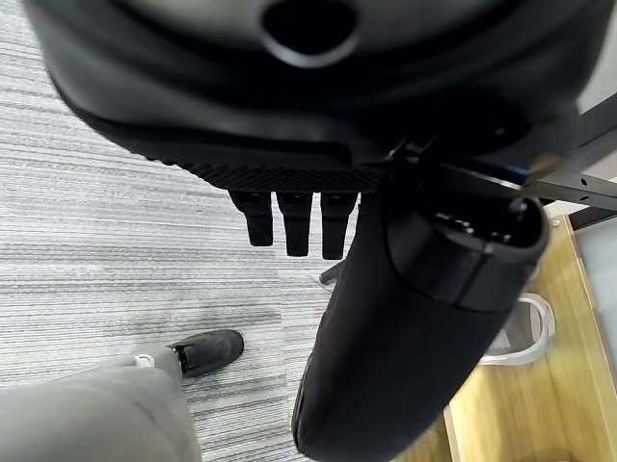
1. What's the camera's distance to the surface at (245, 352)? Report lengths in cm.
about 55.7 cm
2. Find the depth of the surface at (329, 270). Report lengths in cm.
about 65.2 cm
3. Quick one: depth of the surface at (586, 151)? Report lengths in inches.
about 8.7 in
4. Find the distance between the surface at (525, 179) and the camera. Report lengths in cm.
about 6.1 cm
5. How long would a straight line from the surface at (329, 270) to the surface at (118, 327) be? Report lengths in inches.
about 15.9 in
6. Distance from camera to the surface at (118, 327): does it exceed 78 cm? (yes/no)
no
